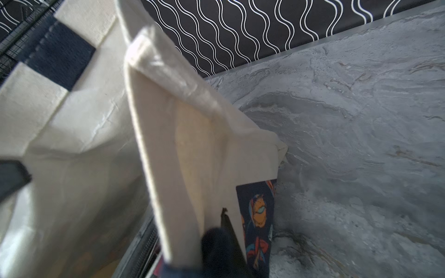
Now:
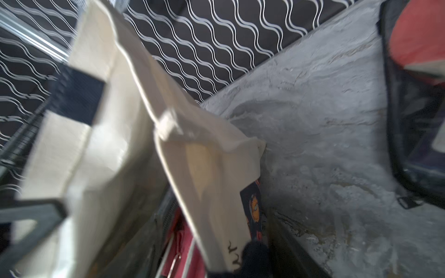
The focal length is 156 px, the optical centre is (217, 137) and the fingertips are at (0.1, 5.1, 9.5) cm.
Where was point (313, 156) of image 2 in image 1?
[371, 190]
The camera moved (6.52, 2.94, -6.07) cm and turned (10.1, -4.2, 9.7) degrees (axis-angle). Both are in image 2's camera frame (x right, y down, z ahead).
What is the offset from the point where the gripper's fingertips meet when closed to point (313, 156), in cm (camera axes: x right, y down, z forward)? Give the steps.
In image 1: (371, 190)
Lens distortion: small
Without the rotation = (371, 190) rotated by (-10.1, 4.2, -9.7) degrees = (418, 196)
Disparity in x = 418 - 313 = 105 px
Pixels from centre = 418 - 217 = 201 px
Depth = (focal length × move right - pixels from centre × move ahead) / disparity = (156 × 6.52 - 201 × (-6.07)) / 105 = (1017.12 - (-1220.07)) / 105 = 2237.19 / 105 = 21.3 cm
Right of the camera = (x - centre x) × depth / focal length = (313 - 217) × 21.3 / 156 = 13.1 cm
Down from the camera = (y - centre y) × depth / focal length = (156 - 137) × 21.3 / 156 = 2.6 cm
Offset = (right, down, depth) - fingertips = (13.1, 2.6, 21.3) - (0.1, 5.1, 9.5) = (13.0, -2.5, 11.8) cm
If I closed now, would that point be between the fingertips? no
